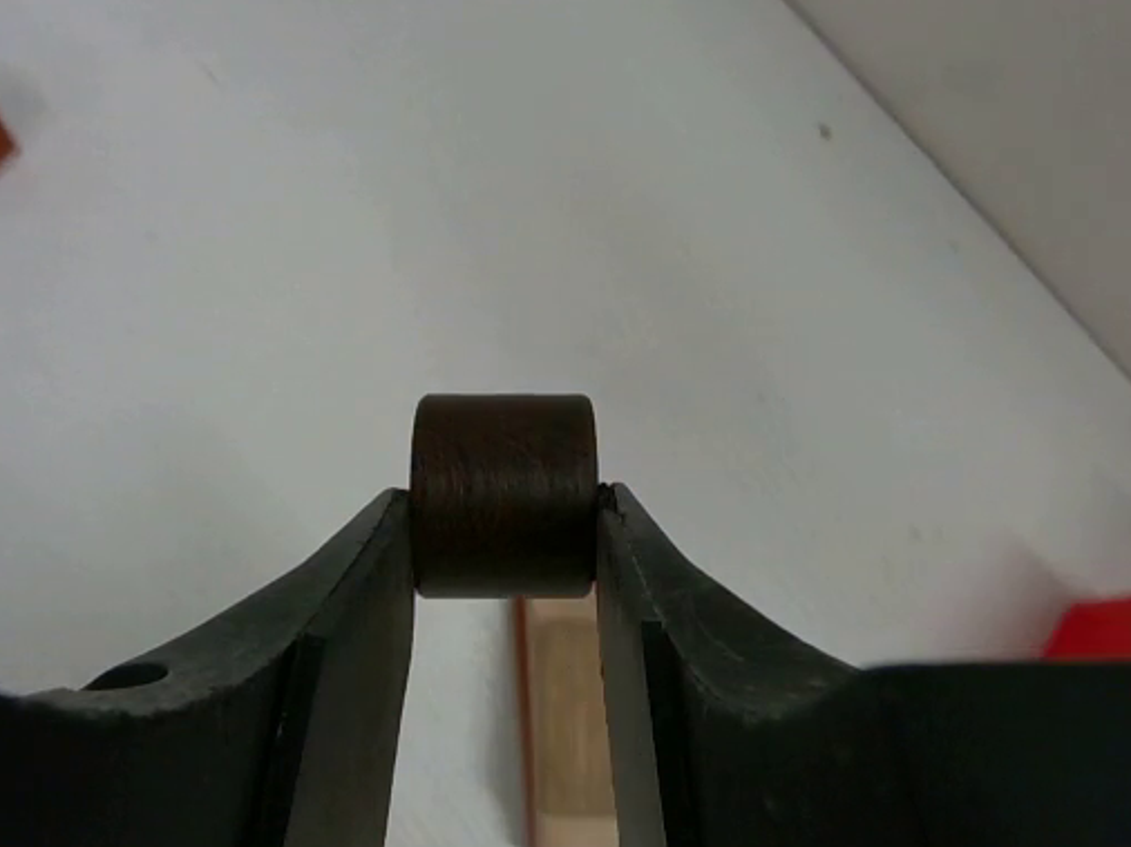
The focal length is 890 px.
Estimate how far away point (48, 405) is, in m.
0.33
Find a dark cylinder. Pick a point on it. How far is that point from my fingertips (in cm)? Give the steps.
Where the fingertips would meet: pixel (507, 500), depth ≈ 14.9 cm
Dark cylinder: pixel (501, 463), depth ≈ 14.1 cm
Forward = object depth − fingertip depth = 14.1 − 14.9 = -0.8 cm
Right of the fingertips ≈ -0.1 cm
Down from the fingertips ≈ -0.7 cm
Straight-line distance = √(forward² + right² + down²) = √((-0.8)² + (-0.1)² + (-0.7)²) = 1.1 cm
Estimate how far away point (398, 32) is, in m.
0.41
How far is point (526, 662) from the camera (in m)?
0.31
